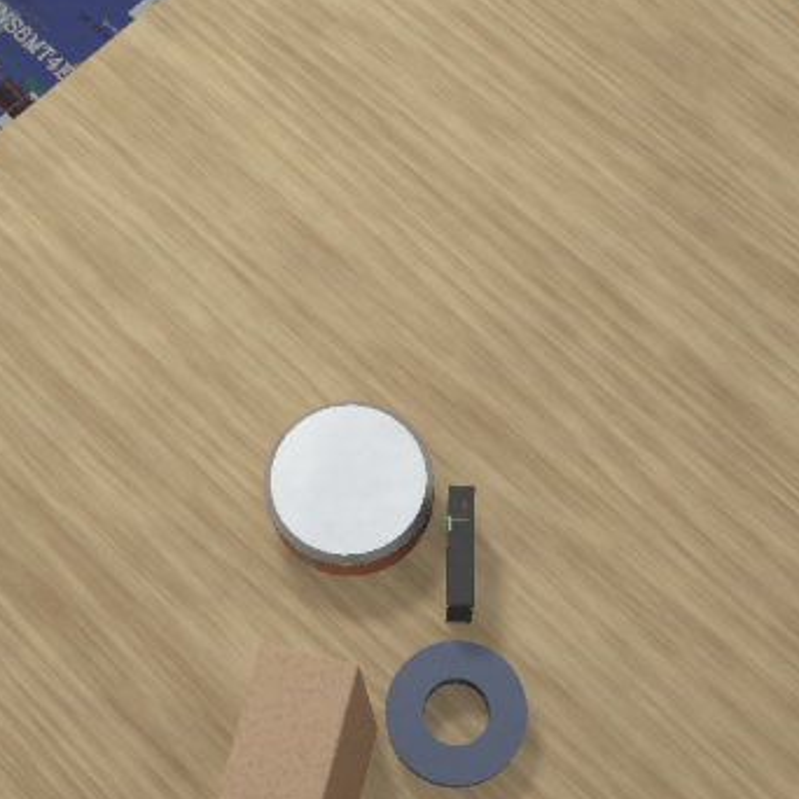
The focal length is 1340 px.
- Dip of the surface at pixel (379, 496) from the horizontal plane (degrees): 0
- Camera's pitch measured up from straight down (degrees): 20
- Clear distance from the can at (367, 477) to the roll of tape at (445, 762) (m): 0.05
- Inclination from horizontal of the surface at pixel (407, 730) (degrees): 0
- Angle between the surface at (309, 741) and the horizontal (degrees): 0
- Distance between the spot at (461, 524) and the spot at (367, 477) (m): 0.05
